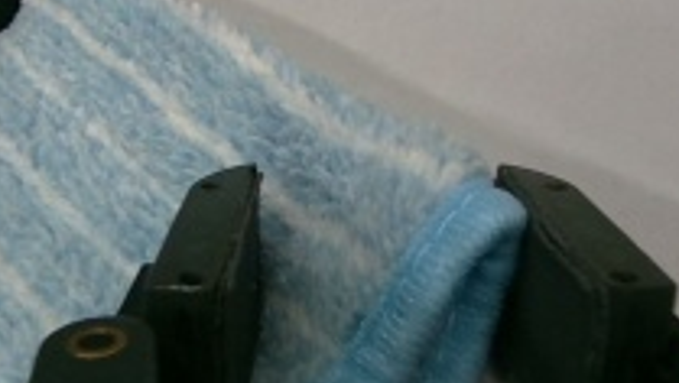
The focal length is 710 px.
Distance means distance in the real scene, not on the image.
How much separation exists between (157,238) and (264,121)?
0.026 meters

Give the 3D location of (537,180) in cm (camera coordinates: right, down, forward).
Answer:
(2.6, -0.1, 9.3)

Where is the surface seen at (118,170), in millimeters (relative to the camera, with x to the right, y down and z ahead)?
(-40, -4, 126)

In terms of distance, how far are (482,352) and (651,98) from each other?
0.200ft

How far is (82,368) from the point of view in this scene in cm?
6.3

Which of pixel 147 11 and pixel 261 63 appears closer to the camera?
pixel 261 63

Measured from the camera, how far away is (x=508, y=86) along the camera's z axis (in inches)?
5.17

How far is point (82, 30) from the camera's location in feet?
0.482

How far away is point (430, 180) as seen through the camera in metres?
0.097

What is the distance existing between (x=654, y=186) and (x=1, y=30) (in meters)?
0.140

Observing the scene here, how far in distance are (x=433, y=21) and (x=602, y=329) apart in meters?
0.086

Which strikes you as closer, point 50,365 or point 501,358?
point 50,365

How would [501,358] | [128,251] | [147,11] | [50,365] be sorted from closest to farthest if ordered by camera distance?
1. [50,365]
2. [501,358]
3. [128,251]
4. [147,11]

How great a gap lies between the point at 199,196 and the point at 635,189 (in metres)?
0.071

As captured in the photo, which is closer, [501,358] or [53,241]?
[501,358]

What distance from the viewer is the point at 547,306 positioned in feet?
0.265

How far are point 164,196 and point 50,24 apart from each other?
0.197 feet

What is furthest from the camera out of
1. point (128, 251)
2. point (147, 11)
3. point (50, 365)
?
point (147, 11)

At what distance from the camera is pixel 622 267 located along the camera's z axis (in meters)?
0.073

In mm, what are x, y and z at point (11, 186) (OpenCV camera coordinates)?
(-65, -1, 137)

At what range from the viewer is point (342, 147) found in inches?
4.14

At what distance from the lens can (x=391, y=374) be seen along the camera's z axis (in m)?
0.086

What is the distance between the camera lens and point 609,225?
0.267 ft
